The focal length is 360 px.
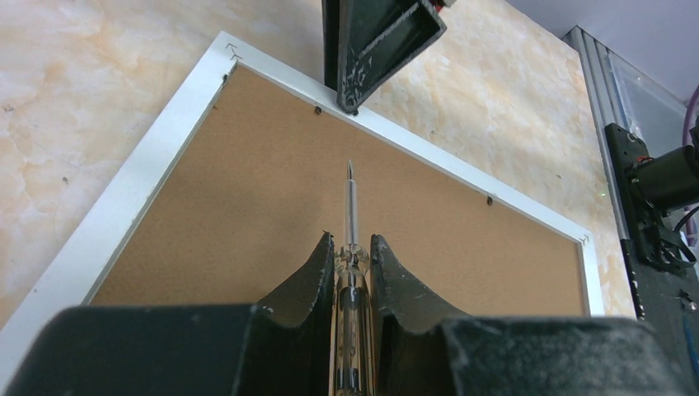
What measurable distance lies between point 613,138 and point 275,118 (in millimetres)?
451

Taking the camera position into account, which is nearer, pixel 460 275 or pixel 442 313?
pixel 442 313

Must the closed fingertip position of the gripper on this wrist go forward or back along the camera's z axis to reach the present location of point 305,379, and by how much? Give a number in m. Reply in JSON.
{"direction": "back", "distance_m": 0.091}

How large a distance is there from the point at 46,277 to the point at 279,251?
0.10 m

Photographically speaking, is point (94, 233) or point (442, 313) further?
point (94, 233)

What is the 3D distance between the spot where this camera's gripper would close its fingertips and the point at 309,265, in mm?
41

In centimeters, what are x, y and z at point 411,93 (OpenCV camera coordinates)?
(5.2, -9.6, 32.8)

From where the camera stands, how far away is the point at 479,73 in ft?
1.30

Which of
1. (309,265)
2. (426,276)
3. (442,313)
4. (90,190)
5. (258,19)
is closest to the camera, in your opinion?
(442,313)

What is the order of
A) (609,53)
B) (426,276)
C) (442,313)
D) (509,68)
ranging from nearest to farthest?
(442,313) → (426,276) → (509,68) → (609,53)

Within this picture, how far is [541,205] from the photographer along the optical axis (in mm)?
305

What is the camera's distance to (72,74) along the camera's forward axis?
20.0 centimetres

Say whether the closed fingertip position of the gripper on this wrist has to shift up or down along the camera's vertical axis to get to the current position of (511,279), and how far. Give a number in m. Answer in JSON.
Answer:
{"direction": "down", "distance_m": 0.039}

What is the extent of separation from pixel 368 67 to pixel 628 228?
0.36 m

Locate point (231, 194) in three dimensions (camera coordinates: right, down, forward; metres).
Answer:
(-0.066, -0.002, 0.190)

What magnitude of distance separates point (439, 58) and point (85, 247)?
34.5 cm

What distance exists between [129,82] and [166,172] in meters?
0.08

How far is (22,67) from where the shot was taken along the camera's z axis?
19.0cm

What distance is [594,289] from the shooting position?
29.0 centimetres

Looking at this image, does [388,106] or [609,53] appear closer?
[388,106]

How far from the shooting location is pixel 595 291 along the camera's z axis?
289 millimetres

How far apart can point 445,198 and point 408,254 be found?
6.0 centimetres

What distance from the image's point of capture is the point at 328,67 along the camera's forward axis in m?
0.25

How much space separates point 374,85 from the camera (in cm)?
23.4

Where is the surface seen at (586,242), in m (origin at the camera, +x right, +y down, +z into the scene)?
(0.207, 0.039, 0.316)

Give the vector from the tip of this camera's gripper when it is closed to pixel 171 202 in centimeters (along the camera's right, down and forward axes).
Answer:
(-9.1, -1.7, 2.6)

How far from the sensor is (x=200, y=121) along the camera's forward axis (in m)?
0.20
